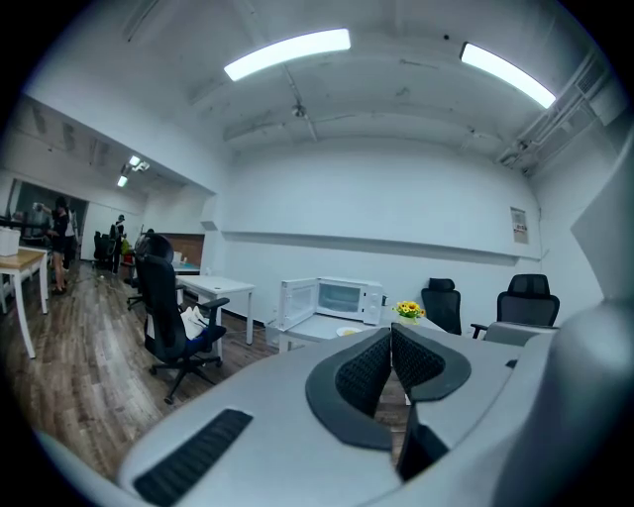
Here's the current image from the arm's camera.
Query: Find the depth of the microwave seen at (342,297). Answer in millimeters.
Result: 1256
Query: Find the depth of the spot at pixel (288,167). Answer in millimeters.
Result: 2236
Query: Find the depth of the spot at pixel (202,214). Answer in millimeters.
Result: 2442
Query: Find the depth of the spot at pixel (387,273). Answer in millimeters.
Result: 1851
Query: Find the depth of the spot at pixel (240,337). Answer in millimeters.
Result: 1806
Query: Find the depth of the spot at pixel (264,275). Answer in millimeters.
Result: 2297
